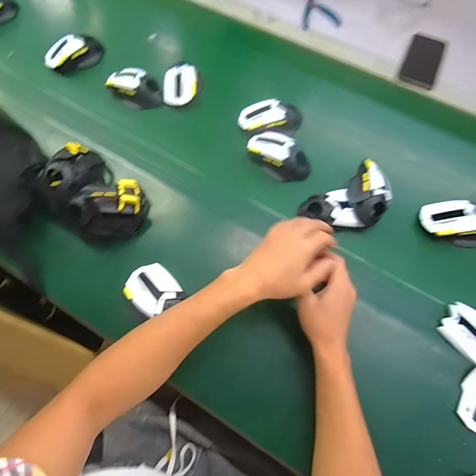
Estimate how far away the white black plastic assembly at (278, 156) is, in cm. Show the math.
Edges: (254, 135), (306, 178)
Real span across the line of sight ≈ 12.1 cm
Span in the image = sqrt((306 - 254)^2 + (178 - 135)^2) = 67 px
Focal length ≈ 310 px
Distance = focal length * real span / span in the image = 310 * 12.1 / 67 = 56.0 cm
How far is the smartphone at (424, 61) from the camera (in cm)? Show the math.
Edges: (430, 37), (413, 85)
Real span across the line of sight ≈ 10.9 cm
Span in the image = sqrt((430 - 413)^2 + (85 - 37)^2) = 51 px
Distance = focal length * real span / span in the image = 310 * 10.9 / 51 = 66.3 cm
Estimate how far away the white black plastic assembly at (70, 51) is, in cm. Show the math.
Edges: (44, 62), (103, 47)
Real span across the line of sight ≈ 12.8 cm
Span in the image = sqrt((103 - 44)^2 + (62 - 47)^2) = 61 px
Distance = focal length * real span / span in the image = 310 * 12.8 / 61 = 65.0 cm
